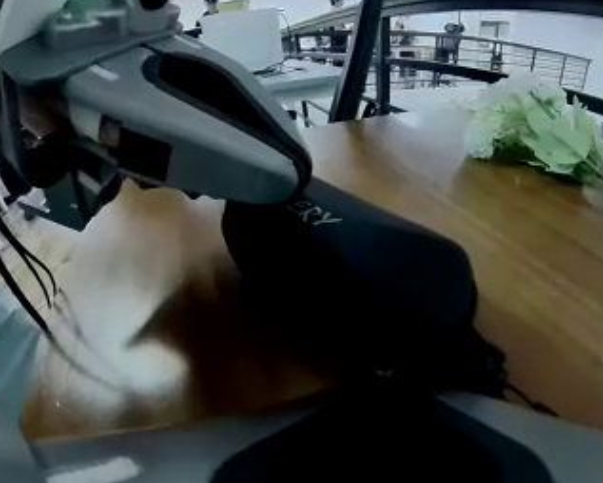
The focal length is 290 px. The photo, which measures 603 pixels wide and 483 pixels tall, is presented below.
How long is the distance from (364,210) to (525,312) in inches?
3.93

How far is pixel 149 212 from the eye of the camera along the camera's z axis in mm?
278

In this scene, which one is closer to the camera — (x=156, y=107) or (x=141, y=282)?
(x=156, y=107)

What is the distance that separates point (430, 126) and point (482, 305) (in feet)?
1.08

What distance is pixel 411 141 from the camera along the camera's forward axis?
32.7cm

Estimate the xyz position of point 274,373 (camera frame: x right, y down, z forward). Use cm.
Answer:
(-1.4, 5.8, 12.5)

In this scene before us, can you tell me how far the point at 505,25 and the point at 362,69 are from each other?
5615 millimetres

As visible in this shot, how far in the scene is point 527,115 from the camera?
207 mm

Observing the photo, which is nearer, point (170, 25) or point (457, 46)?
point (170, 25)

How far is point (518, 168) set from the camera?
0.767 feet

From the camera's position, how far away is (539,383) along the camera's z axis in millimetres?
86

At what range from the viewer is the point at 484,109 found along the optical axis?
24.8 cm

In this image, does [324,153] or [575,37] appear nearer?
[324,153]

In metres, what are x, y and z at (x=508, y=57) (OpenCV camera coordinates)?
(3.335, -3.312, 3.588)

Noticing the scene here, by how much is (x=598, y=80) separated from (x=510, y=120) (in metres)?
6.12

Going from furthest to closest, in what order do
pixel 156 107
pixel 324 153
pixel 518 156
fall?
pixel 324 153 → pixel 518 156 → pixel 156 107

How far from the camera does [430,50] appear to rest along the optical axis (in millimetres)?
3648

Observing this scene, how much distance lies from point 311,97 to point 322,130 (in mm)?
586

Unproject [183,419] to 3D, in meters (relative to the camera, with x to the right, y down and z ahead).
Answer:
(-0.055, 0.074, 0.116)

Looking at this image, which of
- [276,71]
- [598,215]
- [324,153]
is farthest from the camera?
[276,71]

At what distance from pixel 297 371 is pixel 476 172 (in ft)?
0.80

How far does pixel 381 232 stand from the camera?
0.12 m

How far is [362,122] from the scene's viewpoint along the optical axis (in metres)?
0.42
